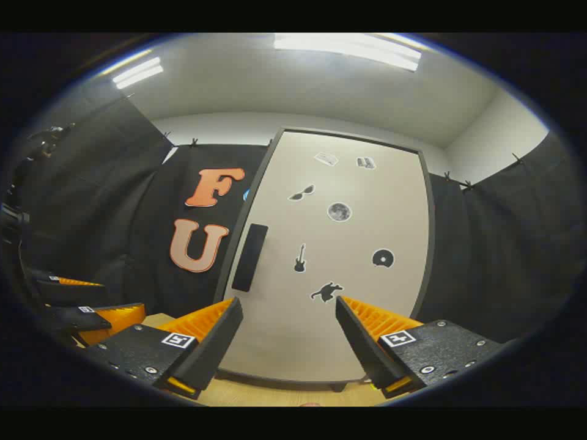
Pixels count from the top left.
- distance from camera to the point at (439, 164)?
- 1.792 m
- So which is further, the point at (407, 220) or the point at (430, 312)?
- the point at (430, 312)
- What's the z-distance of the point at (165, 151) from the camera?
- 1.058 m
